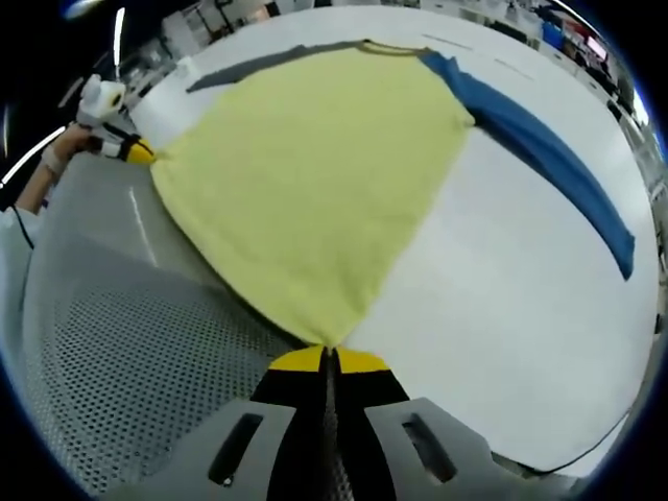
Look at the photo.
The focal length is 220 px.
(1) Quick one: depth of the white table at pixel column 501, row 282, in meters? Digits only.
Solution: 0.115
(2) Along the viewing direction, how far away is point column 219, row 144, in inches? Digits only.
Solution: 8.6
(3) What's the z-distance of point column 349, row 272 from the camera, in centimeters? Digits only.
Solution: 13.8
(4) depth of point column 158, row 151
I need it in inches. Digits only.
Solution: 10.8
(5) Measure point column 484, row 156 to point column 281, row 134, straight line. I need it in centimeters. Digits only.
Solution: 19.7
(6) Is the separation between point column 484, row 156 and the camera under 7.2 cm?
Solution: No.
